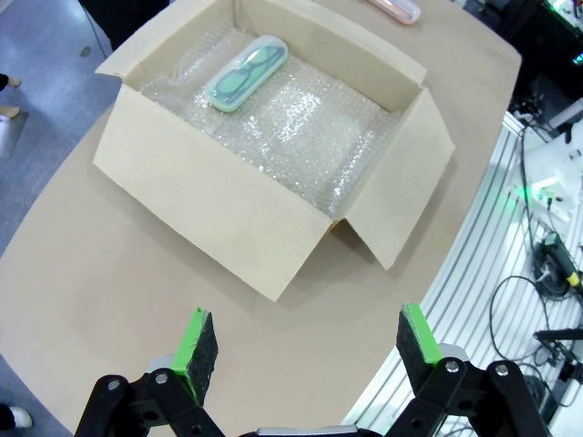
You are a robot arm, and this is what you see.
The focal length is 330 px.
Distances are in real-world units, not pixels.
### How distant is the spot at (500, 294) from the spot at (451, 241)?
29.2 centimeters

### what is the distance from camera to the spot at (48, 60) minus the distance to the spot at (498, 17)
-34.8 centimeters

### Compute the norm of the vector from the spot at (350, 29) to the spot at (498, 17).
237.0 centimeters

